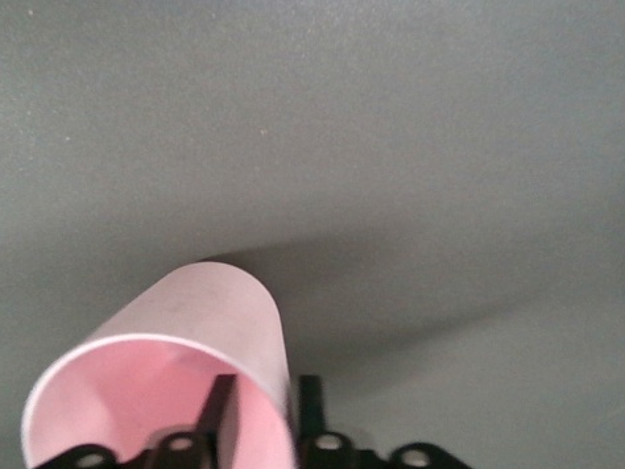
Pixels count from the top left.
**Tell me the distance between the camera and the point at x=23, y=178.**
19.7 cm

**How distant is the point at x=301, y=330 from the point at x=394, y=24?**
12.9 cm

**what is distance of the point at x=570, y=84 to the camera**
20.3 cm

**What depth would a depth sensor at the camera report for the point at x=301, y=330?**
22.2 cm

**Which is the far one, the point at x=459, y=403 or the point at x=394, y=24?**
The point at x=459, y=403

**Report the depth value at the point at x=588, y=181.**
21.4 cm

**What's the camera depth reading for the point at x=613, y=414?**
24.4 cm

